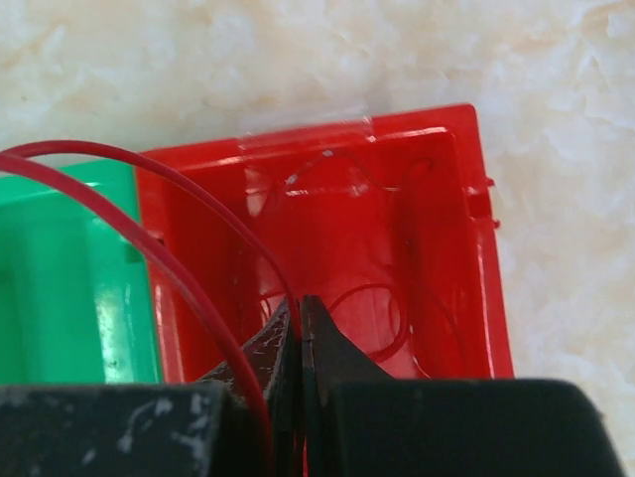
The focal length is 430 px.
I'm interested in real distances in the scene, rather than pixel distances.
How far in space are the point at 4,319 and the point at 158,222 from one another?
0.448ft

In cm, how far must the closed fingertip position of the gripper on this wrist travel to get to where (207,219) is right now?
5.7

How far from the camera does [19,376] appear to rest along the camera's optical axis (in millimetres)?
223

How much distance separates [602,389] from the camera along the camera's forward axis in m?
0.216

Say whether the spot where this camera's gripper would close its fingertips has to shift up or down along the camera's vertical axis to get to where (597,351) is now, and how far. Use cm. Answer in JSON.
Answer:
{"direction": "down", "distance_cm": 3.6}

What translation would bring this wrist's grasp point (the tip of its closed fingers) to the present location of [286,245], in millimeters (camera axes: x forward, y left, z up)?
(74, 11, 18)

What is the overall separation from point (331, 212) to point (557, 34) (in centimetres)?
14.6

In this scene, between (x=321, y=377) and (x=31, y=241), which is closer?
(x=321, y=377)

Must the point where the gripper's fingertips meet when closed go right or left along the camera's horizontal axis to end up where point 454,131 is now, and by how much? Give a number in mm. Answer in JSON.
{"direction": "right", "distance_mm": 51}

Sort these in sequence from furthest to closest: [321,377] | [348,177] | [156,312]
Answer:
[348,177] > [156,312] > [321,377]

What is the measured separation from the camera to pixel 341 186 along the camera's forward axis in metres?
0.220

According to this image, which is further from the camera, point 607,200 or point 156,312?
point 607,200

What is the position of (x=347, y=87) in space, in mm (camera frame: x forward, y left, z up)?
(224, -16, 78)

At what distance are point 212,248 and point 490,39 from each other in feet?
0.571

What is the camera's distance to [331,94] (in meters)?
0.224

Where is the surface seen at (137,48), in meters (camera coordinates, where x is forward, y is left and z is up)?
(0.230, 0.097, 0.103)

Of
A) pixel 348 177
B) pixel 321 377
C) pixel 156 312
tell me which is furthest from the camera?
pixel 348 177

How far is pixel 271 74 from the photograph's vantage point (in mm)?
226

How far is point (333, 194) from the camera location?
0.221 metres

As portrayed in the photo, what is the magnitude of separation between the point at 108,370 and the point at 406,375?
6.27 inches

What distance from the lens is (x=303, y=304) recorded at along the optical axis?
0.423 ft

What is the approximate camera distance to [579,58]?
0.216 meters

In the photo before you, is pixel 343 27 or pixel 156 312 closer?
pixel 156 312

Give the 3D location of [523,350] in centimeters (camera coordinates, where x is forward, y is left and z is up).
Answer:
(21.9, -10.5, -5.7)

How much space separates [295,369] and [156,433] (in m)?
0.057

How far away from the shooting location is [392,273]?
221mm
